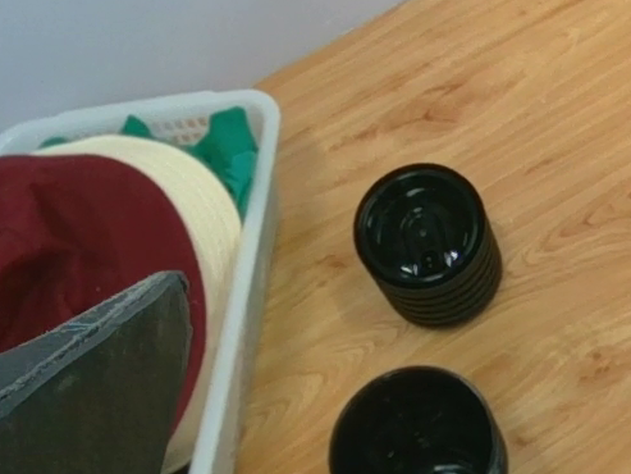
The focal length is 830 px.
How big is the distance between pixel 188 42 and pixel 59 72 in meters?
0.11

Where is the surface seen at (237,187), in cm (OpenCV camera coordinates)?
(-5.2, -3.5, 59.4)

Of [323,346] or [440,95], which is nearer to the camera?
[323,346]

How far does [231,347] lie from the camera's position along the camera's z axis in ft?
1.75

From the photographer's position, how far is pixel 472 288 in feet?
1.83

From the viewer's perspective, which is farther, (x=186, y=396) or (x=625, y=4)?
(x=625, y=4)

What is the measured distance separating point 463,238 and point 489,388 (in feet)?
0.35

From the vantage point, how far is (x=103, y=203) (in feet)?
1.79

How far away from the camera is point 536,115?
683 mm

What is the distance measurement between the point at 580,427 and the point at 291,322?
9.28 inches

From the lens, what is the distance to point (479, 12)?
2.545 ft

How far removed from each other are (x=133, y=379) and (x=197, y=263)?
0.43m

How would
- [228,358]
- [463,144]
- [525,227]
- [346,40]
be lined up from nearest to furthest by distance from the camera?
[228,358] < [525,227] < [463,144] < [346,40]

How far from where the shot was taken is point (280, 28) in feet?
2.60

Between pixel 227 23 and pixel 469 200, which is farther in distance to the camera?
pixel 227 23

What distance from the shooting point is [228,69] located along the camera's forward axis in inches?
31.64

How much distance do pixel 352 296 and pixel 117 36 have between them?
0.31 meters

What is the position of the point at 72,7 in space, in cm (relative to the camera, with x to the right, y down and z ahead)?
(-19.8, -19.1, 70.8)

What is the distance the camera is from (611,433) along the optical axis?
0.52m

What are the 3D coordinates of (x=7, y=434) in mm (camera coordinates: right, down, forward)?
(-31, 20, 90)

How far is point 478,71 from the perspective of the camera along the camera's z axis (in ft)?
2.41

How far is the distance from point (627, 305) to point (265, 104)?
1.010 ft

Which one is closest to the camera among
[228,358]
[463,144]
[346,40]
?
[228,358]
